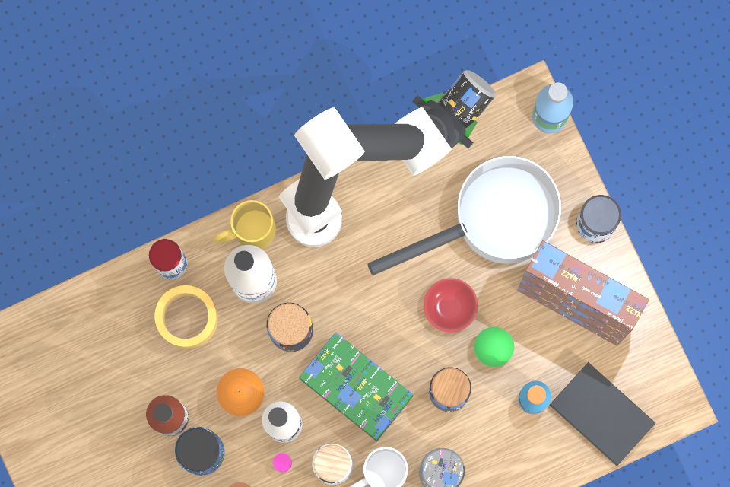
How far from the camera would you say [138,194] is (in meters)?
5.147

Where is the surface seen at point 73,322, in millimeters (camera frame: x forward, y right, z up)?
(4476, -487, -131)

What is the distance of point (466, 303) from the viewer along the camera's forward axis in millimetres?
4465

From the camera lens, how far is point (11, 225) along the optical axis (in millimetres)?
5143

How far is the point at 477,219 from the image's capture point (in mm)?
4484

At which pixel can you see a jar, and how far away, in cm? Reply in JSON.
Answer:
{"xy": [442, 469], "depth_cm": 428.8}

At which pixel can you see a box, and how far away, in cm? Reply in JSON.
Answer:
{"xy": [356, 386], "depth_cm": 439.5}

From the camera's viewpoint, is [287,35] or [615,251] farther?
[287,35]

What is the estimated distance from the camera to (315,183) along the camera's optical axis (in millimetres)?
4014

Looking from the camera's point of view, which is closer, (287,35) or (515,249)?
(515,249)

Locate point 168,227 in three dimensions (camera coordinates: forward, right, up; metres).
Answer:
(5.139, -0.377, 0.031)

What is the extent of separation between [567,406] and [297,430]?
450mm

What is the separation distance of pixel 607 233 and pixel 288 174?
0.961 metres

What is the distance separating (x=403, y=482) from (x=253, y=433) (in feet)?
0.900

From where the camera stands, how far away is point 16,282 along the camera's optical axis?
16.829 ft

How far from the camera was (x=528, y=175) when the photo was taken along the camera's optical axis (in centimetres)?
449.2

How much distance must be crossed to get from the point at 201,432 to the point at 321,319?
29.0cm

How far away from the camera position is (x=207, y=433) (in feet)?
14.260
